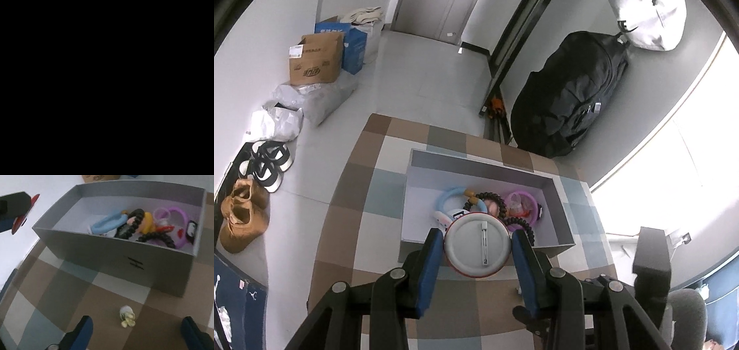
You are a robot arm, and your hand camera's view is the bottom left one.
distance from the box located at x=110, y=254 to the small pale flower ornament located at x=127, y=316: 2 inches
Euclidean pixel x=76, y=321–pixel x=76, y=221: 6 inches
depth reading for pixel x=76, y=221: 9 inches
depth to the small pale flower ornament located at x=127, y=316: 5 inches
